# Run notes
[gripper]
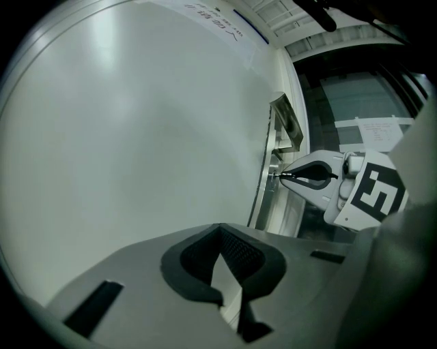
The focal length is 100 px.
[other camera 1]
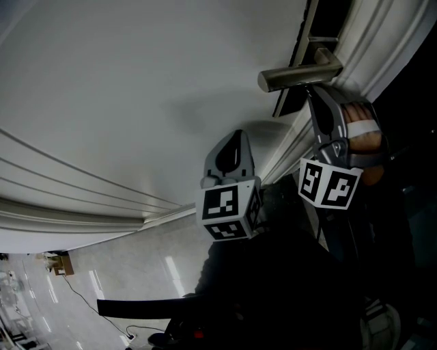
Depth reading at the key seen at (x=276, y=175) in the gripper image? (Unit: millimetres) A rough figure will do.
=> ~203 mm
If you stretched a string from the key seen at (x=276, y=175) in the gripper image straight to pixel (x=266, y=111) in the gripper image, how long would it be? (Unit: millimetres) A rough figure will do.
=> ~152 mm
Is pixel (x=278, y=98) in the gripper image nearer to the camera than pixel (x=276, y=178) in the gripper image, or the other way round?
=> pixel (x=278, y=98) in the gripper image
